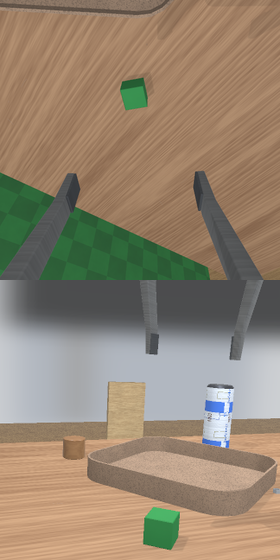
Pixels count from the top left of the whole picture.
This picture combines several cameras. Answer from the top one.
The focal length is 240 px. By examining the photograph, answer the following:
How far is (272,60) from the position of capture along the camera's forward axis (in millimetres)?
288

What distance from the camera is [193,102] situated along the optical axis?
32.7 cm

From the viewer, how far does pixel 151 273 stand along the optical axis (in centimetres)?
62.4

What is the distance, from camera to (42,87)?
0.323 m

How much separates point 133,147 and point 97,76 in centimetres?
12.5

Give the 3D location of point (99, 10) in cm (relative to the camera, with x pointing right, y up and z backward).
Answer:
(-4.4, 13.9, -25.4)

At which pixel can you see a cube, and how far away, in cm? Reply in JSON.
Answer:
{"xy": [133, 93], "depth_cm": 29.2}

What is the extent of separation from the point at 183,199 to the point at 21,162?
0.295 m

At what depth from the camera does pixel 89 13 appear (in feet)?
0.786

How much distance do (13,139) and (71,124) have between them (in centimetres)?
10.1

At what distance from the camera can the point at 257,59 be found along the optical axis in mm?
288

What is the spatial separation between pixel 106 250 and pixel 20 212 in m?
0.223

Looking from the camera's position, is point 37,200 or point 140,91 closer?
point 140,91

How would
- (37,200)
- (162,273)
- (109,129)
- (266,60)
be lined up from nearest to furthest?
1. (266,60)
2. (109,129)
3. (37,200)
4. (162,273)

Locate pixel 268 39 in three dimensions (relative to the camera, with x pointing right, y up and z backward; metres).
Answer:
(0.152, 0.120, -0.274)

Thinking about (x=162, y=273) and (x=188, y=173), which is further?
(x=162, y=273)

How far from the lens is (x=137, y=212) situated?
0.473 meters

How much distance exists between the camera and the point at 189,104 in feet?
1.076
